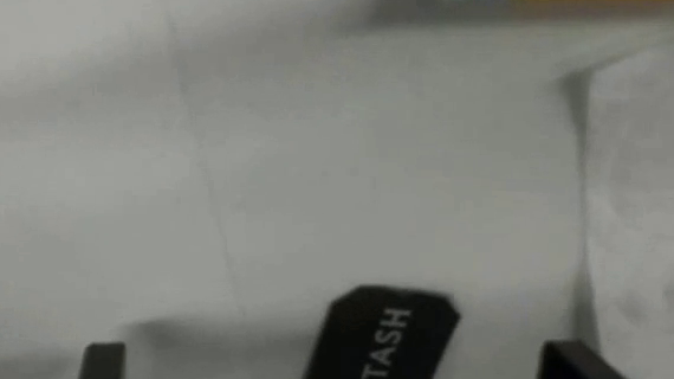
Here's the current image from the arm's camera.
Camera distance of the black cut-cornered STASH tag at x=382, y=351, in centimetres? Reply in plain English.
The black cut-cornered STASH tag at x=382, y=351 is at a depth of 19 cm.

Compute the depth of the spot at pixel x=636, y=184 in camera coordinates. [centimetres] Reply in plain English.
The spot at pixel x=636, y=184 appears at a camera distance of 18 cm.

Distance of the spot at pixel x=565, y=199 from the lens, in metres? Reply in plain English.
From the lens, the spot at pixel x=565, y=199 is about 0.18 m away.

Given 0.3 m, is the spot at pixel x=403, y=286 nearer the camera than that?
Yes.

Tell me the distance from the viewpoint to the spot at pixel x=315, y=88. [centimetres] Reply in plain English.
The camera sees the spot at pixel x=315, y=88 at a depth of 15 cm.

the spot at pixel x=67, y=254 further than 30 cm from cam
No.

